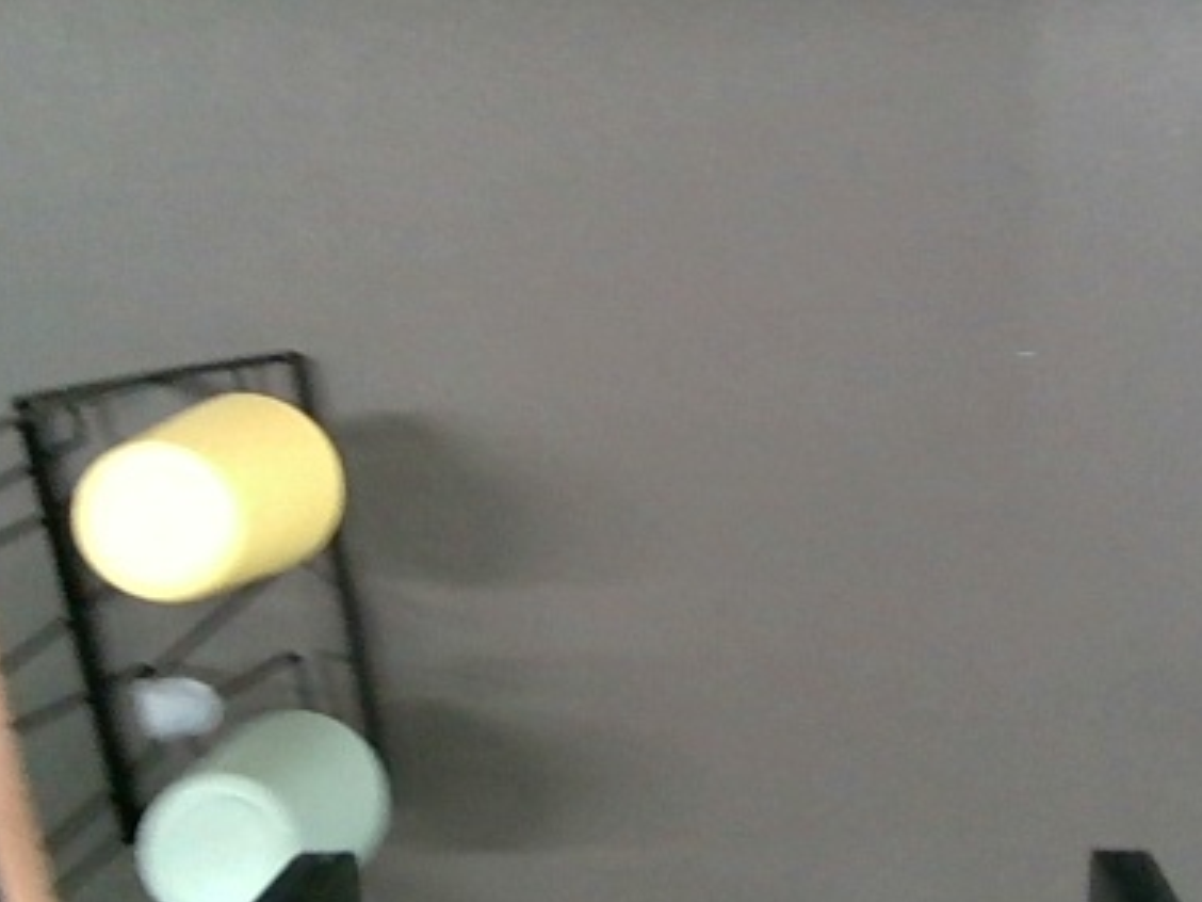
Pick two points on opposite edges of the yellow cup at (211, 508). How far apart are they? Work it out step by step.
Actual size ≈ 6.9 cm
Endpoints: (167, 420), (247, 580)
Size in the image = sqrt((247 - 167)^2 + (580 - 420)^2) = 179 px
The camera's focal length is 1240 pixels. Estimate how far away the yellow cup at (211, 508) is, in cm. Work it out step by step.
Distance from the camera = focal length * actual size / size in the image = 1240 * 6.9 / 179 = 47.8 cm
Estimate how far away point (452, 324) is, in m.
0.572
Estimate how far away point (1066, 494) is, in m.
0.596
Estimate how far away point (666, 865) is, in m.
0.627
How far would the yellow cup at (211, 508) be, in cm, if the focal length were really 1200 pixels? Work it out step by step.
Distance from the camera = focal length * actual size / size in the image = 1200 * 6.9 / 179 = 46.3 cm
